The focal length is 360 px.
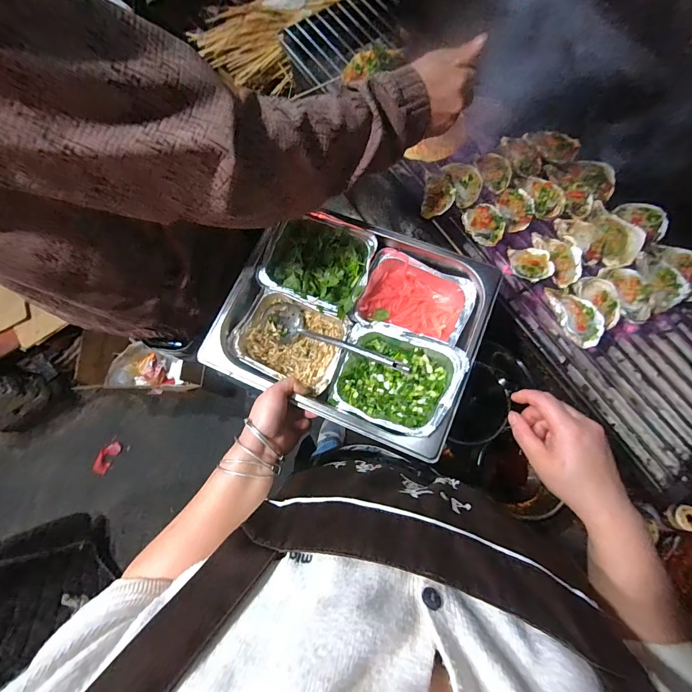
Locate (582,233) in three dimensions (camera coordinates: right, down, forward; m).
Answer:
(0.353, -0.168, 0.535)

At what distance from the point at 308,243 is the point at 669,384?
0.580 metres

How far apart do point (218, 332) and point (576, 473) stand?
0.418 m

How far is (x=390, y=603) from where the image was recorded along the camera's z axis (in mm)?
191

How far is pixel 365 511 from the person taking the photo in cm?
25.1

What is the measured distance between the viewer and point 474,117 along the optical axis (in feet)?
1.993

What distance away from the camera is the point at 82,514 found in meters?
1.330

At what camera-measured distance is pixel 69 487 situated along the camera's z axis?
4.666 feet

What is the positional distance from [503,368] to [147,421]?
1.425 meters

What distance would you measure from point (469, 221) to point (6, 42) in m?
0.523

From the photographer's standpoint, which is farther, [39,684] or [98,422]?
[98,422]

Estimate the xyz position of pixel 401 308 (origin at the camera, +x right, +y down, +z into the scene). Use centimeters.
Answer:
(7.9, -5.4, 51.1)

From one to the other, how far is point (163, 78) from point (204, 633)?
13.87 inches

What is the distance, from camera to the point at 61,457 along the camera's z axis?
1467 millimetres

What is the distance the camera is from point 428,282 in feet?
1.679

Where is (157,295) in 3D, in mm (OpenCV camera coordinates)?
(-265, -71, 506)

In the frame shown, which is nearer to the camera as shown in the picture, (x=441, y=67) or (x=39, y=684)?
(x=39, y=684)

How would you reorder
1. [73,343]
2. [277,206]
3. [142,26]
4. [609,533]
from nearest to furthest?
[142,26] → [609,533] → [277,206] → [73,343]

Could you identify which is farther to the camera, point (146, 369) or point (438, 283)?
point (146, 369)

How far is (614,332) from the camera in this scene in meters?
0.589

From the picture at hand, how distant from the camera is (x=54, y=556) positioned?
114.2cm

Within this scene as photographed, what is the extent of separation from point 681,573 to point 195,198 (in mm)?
999

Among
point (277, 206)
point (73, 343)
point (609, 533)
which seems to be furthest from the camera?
point (73, 343)
